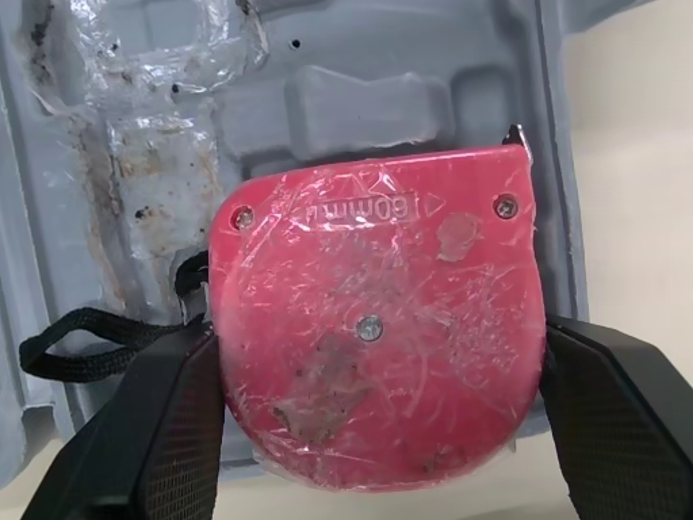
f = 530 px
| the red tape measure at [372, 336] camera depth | 9.0 centimetres |
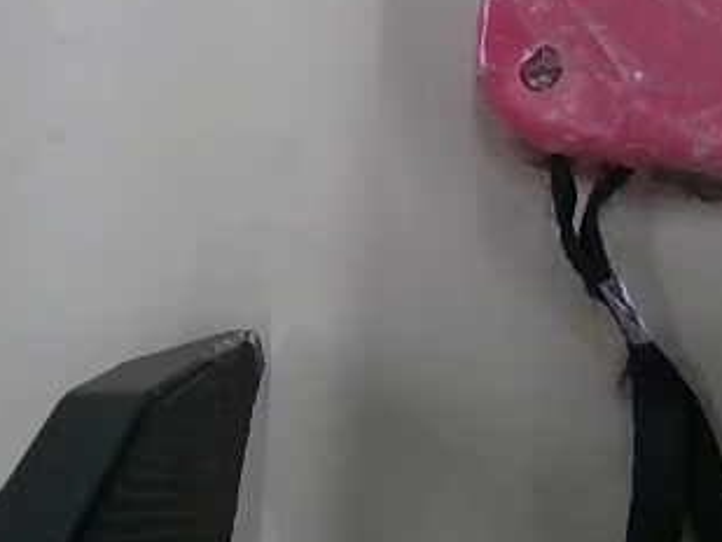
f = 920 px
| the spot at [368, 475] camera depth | 10.6 centimetres |
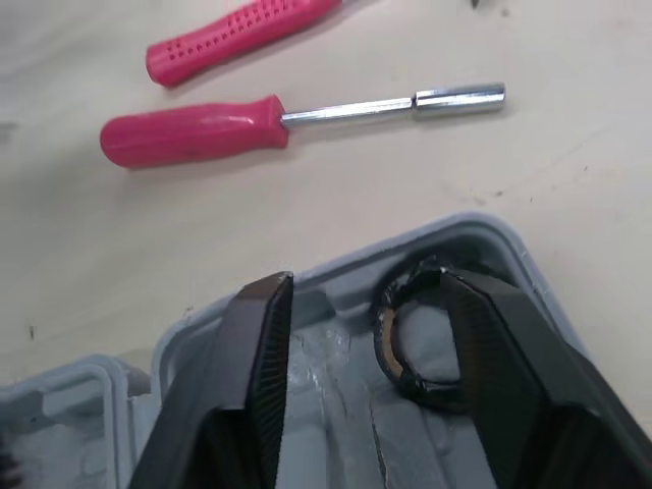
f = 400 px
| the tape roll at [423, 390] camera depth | 11.4 centimetres |
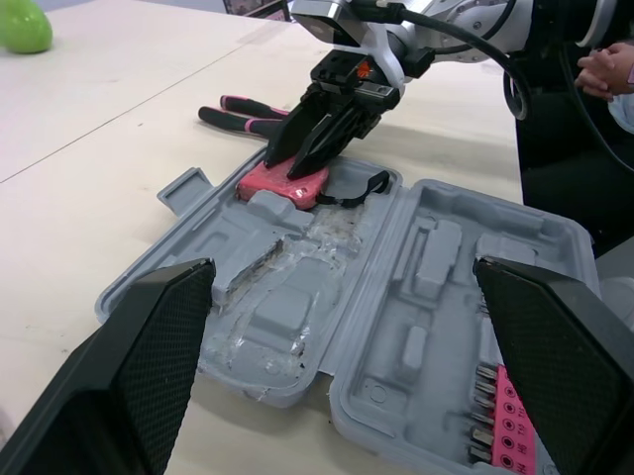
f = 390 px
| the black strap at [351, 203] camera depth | 28.7 centimetres |
